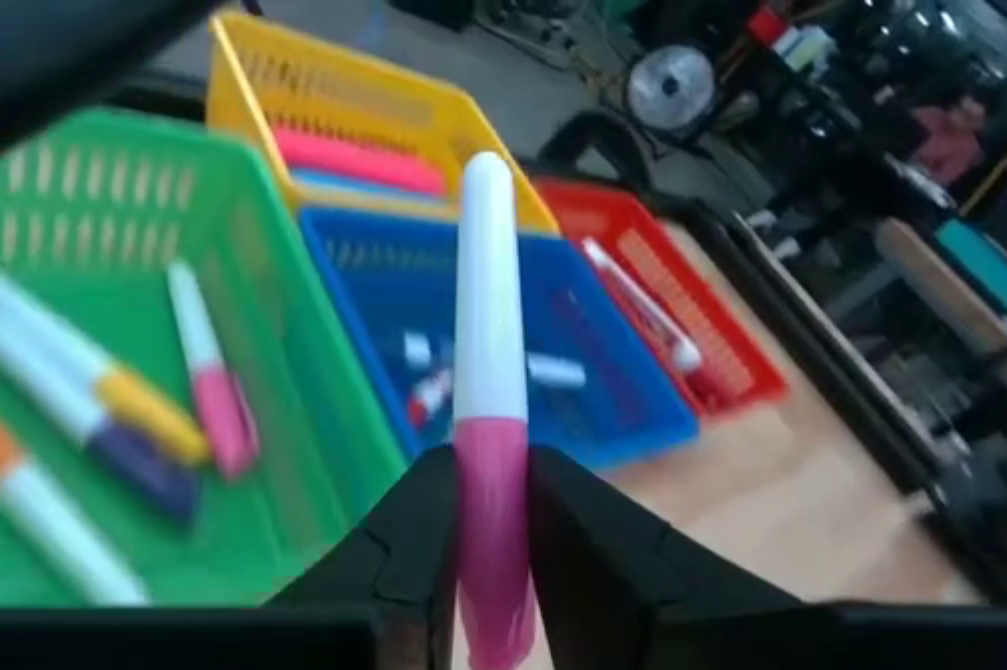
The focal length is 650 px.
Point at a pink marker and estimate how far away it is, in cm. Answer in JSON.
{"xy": [497, 593], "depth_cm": 9.5}
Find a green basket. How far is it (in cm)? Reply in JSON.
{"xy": [127, 191], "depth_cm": 20.7}
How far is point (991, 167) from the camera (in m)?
3.053
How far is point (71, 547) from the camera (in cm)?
15.8
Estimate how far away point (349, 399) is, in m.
0.181
